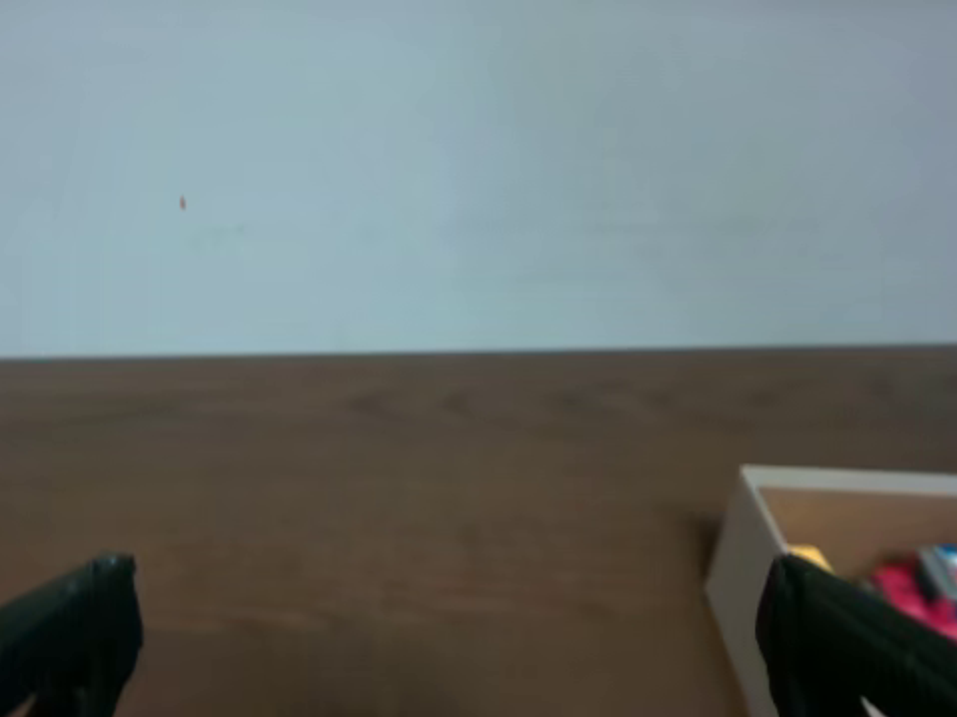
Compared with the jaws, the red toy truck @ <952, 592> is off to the right.
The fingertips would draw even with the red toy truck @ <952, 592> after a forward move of 18.6 centimeters.
